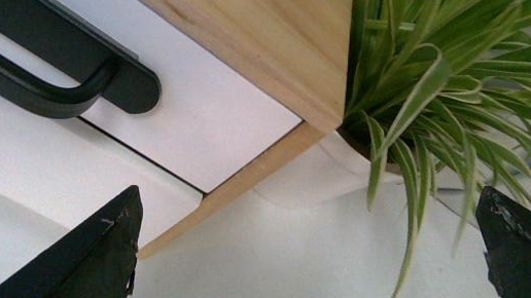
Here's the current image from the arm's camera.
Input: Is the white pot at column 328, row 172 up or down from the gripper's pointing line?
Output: down
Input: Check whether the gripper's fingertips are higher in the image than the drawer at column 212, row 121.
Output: Nope.
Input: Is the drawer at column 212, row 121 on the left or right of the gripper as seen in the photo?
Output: left
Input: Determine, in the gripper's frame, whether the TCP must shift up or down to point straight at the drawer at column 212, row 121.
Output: down
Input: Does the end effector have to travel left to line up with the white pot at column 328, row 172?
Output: Nope.
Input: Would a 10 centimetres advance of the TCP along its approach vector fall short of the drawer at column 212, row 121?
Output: Nope.
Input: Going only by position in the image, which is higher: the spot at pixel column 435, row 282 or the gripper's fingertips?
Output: The gripper's fingertips.
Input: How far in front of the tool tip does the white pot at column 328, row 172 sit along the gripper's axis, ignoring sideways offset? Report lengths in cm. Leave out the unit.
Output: 19.6
